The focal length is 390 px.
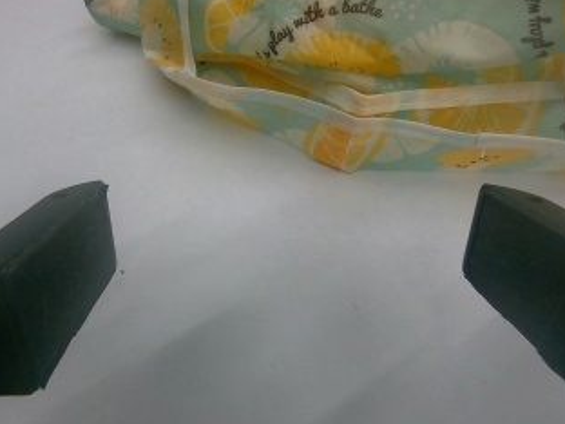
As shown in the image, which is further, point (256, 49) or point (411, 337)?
point (256, 49)

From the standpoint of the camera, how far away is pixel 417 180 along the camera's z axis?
0.488 feet

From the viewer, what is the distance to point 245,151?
0.16 metres

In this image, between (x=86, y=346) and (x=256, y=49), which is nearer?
(x=86, y=346)

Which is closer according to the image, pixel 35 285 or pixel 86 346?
pixel 35 285

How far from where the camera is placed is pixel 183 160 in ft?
0.50

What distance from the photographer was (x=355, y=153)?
5.52 inches

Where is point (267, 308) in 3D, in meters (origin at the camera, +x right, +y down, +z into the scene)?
(-0.005, 0.029, 0.117)

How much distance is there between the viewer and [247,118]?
0.514 feet

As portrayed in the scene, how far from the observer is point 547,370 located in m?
0.11

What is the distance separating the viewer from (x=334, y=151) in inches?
5.61

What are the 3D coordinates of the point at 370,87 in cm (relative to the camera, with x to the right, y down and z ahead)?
(3.0, -4.3, 13.8)

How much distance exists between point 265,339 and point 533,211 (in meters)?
0.07

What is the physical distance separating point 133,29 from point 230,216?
0.12 metres

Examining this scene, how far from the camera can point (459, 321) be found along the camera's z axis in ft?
0.38

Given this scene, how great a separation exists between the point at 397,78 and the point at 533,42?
0.132 ft

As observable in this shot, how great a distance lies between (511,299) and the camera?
0.271 feet

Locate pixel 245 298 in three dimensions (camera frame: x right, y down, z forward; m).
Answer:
(-0.011, 0.026, 0.119)

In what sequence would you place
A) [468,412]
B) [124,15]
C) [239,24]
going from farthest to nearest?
[124,15]
[239,24]
[468,412]

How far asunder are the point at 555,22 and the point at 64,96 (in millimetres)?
191

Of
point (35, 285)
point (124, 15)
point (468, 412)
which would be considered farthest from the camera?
point (124, 15)

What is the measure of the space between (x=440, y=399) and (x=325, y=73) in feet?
0.35

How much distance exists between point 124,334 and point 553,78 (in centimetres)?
17.3
